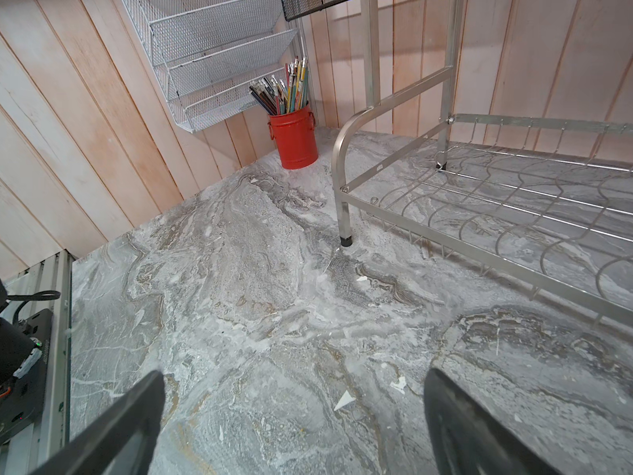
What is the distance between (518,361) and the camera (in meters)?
0.24

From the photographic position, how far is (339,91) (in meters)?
0.73

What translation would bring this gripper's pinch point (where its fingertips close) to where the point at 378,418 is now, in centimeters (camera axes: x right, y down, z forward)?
(5.9, 8.7, 12.6)

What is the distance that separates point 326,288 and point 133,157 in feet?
1.80

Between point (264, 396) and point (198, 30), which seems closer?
point (264, 396)

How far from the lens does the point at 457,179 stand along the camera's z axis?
1.476 feet

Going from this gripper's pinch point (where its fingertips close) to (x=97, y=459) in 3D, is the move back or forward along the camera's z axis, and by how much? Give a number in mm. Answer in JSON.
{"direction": "back", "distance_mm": 41}

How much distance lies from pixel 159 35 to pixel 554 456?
696 millimetres

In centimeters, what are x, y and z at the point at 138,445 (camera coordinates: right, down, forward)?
(-4.7, 5.2, 6.7)

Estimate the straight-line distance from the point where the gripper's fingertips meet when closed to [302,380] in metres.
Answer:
0.17

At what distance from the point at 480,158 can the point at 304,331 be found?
415 mm

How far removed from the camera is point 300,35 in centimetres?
70.3

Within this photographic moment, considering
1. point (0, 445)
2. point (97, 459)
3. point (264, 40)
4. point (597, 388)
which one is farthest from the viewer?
point (264, 40)

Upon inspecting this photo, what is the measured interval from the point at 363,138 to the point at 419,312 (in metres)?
0.48

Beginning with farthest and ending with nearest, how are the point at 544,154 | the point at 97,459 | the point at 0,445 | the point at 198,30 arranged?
the point at 198,30 → the point at 544,154 → the point at 0,445 → the point at 97,459

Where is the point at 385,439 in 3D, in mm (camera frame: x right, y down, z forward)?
(51, 144, 210)

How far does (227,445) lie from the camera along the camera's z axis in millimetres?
221

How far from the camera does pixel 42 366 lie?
301mm

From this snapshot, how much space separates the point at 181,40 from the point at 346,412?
0.62 meters

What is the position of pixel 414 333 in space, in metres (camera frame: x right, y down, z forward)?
(0.093, 0.087, 0.269)

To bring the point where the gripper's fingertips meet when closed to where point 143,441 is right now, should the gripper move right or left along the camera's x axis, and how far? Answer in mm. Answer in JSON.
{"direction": "left", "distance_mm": 37}

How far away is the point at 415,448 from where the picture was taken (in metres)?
0.20

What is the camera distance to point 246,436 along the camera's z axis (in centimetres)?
22.4

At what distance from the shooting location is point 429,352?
253 millimetres

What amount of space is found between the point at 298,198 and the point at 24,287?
55.0 centimetres

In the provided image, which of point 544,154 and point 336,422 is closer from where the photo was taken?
point 336,422

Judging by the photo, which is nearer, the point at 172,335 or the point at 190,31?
the point at 172,335
